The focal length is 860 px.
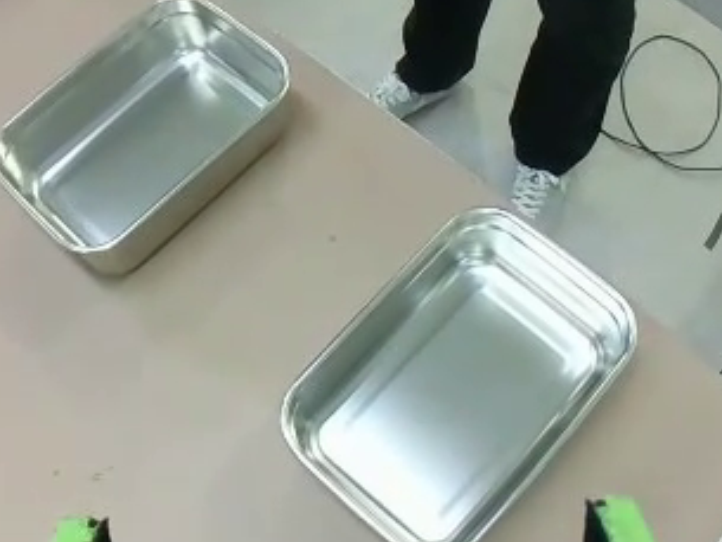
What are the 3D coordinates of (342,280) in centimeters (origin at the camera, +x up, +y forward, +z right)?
(-0.6, 53.3, -1.2)

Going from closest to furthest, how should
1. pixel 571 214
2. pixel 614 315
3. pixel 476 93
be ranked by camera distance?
pixel 614 315, pixel 571 214, pixel 476 93

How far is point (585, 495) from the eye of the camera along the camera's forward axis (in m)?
0.475

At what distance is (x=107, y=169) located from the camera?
0.572m

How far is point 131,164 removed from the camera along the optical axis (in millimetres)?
572

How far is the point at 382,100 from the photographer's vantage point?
1.653m

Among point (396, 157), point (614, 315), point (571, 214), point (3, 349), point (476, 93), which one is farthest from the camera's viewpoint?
point (476, 93)

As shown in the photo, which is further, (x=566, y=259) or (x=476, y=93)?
(x=476, y=93)

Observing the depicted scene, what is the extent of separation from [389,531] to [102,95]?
357mm

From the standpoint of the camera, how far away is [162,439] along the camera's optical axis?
493 mm

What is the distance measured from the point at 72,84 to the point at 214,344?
20.4cm

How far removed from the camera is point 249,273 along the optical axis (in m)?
0.537

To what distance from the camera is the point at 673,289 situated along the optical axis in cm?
150.1

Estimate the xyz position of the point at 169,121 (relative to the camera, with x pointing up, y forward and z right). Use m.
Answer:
(0.106, 0.585, -0.134)

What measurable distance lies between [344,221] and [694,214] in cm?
120.7

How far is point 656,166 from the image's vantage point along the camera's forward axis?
160.8 centimetres

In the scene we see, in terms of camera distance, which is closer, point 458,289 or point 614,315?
point 614,315

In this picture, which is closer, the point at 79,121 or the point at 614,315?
the point at 614,315

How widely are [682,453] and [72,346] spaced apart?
1.261 ft

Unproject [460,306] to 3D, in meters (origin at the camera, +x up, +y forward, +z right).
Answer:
(-0.022, 0.521, 0.061)

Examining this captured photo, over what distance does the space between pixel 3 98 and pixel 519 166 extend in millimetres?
1111

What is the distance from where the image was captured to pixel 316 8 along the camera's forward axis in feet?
5.885

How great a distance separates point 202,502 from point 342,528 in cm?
8.3
